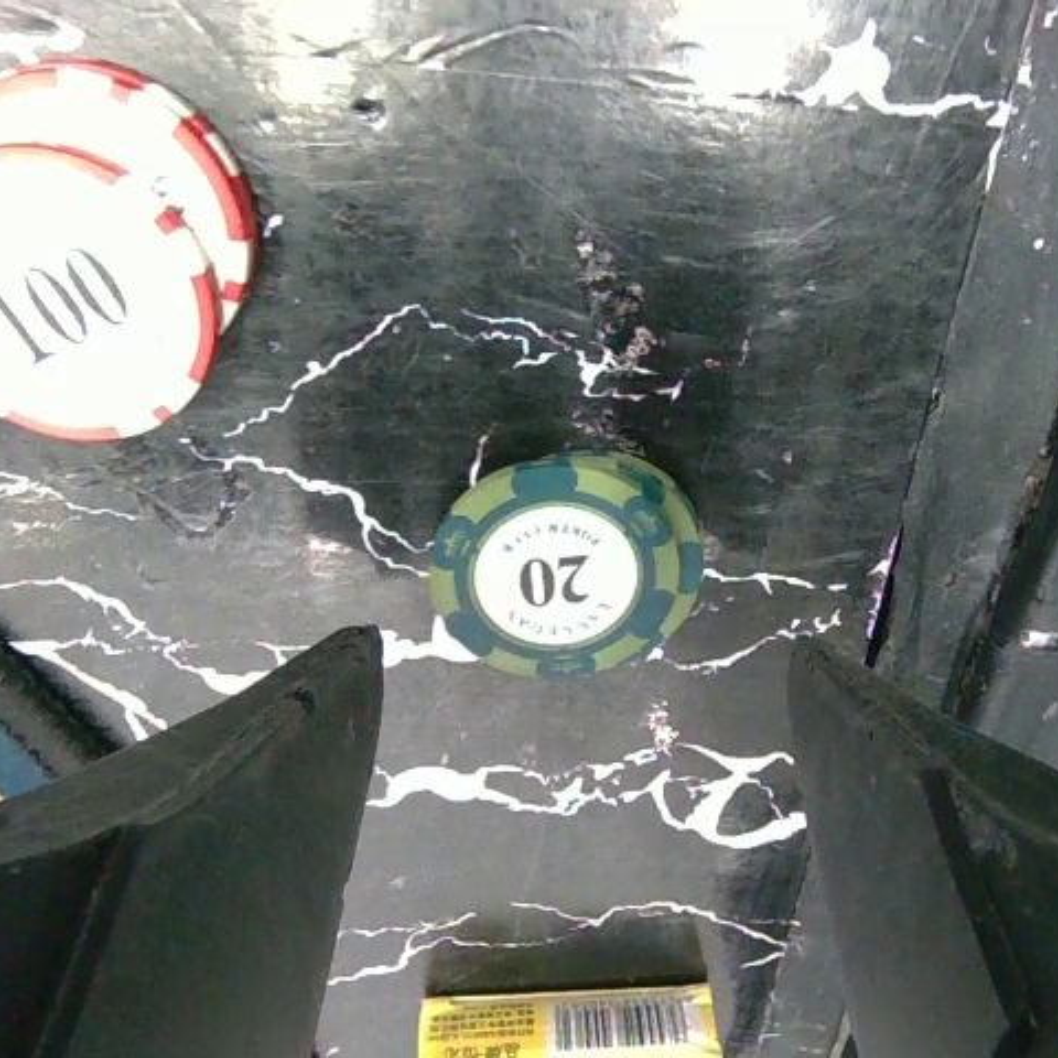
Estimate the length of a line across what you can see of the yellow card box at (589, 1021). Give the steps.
True span ≈ 6.5 cm
Opposite edges: (422, 1021), (715, 1021)
Apparent span = 715 - 422 = 293 px
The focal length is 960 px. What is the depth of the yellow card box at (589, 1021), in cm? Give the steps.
Depth = focal length × true span / apparent span = 960 × 6.5 / 293 = 21.3 cm
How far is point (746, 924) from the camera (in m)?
0.214
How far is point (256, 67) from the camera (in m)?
0.123
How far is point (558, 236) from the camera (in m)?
0.136
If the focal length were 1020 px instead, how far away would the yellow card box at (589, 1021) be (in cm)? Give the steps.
Depth = focal length × true span / apparent span = 1020 × 6.5 / 293 = 22.6 cm
